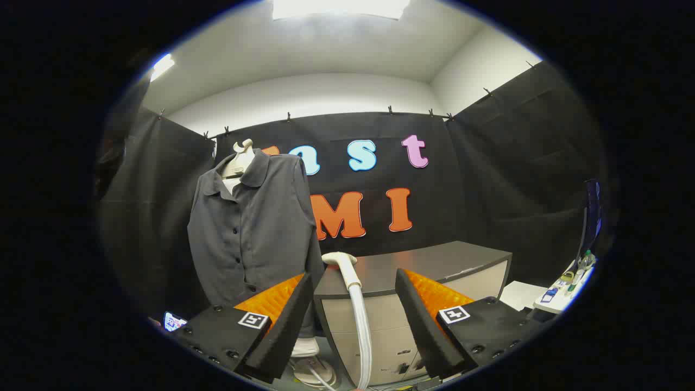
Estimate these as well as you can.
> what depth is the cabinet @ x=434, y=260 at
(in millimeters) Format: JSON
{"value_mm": 518}
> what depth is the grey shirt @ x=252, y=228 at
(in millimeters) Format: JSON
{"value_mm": 444}
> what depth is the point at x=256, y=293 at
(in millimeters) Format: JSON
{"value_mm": 398}
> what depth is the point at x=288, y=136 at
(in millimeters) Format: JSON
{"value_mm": 1238}
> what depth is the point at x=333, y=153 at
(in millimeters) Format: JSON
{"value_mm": 1213}
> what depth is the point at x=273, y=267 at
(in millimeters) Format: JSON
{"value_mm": 424}
